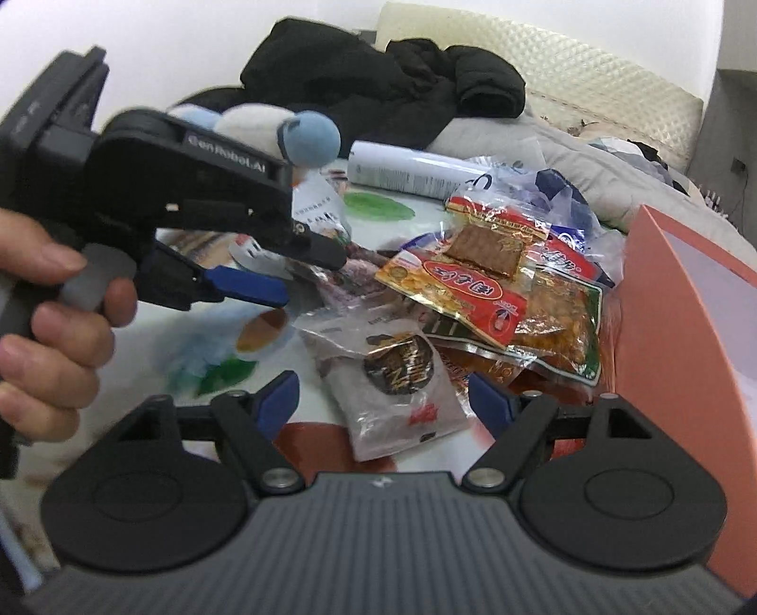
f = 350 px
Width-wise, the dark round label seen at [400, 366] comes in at 3.9 cm.
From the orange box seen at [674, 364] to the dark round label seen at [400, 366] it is 14.8 cm.
